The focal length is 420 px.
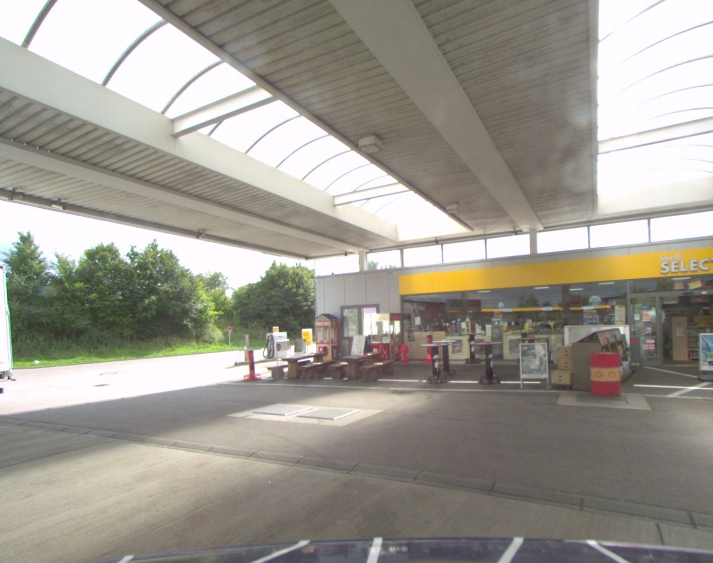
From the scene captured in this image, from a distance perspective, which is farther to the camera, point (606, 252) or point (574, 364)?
point (606, 252)

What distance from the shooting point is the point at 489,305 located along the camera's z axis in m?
24.5

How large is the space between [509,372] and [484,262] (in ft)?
14.2

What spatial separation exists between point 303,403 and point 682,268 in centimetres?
1210

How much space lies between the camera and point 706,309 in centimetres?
1649

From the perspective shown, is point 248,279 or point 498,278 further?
point 248,279

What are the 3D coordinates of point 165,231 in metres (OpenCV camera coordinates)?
(-6.19, -1.55, 14.14)

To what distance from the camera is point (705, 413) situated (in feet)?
23.3

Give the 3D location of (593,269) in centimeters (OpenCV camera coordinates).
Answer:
(798, -38, 1371)

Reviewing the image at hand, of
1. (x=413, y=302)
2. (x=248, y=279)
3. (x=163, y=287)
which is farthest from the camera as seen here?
(x=248, y=279)

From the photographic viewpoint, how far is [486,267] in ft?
51.3

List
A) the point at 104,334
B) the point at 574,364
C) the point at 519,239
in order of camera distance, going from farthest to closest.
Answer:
the point at 104,334, the point at 519,239, the point at 574,364

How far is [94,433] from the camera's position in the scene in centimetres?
757

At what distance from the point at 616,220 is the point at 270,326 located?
33.6 meters

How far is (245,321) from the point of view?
41.2 m

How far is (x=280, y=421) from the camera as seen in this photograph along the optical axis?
7743mm

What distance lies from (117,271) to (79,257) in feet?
8.61

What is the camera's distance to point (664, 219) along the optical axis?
1320 cm

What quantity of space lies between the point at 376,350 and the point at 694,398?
10450 mm

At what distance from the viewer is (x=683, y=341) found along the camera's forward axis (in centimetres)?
1390

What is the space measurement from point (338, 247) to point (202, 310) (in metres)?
23.3

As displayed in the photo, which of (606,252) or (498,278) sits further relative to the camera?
(498,278)

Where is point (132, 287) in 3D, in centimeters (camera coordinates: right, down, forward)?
(-1600, 56, 3086)
